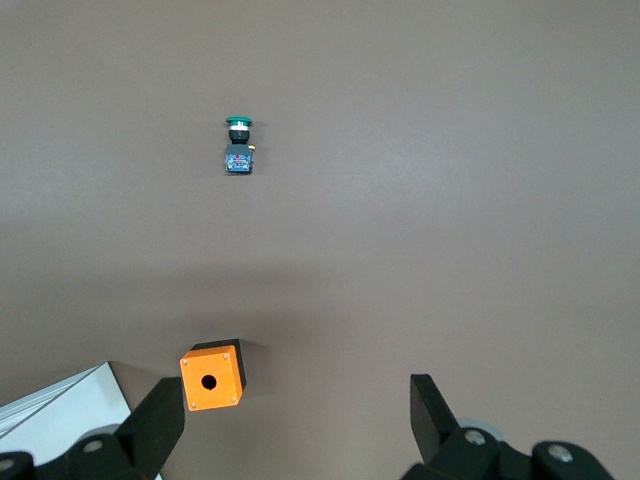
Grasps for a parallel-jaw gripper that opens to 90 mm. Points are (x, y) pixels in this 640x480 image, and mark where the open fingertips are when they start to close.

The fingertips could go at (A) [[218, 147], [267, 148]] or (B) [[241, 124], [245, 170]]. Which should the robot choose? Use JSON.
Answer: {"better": "A", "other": "too_narrow"}

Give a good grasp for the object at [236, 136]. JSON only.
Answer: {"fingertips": [[222, 146], [263, 146]]}

